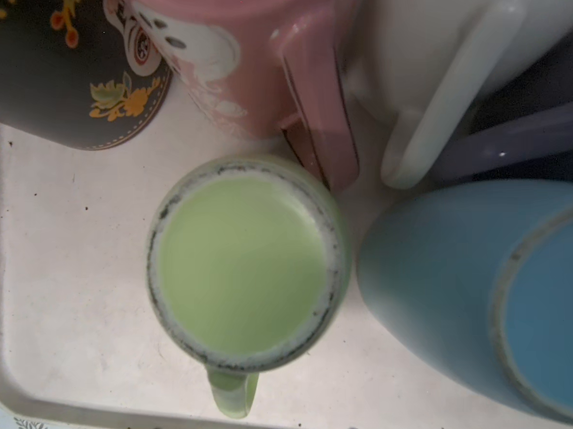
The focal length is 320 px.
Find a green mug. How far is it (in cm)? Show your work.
Pixel: (250, 248)
Opposite edges: (173, 340), (321, 183)
Apparent span = √((321 − 173)² + (340 − 183)²) = 216 px
Real span ≈ 6.0 cm
Distance = focal length × real span / apparent span = 320 × 6.0 / 216 = 8.9 cm
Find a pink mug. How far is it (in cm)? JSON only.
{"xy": [247, 38], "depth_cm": 8.8}
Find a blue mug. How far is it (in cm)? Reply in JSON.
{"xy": [549, 288], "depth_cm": 8.5}
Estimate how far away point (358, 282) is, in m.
0.188
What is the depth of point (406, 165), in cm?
14.1
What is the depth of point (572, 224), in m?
0.082
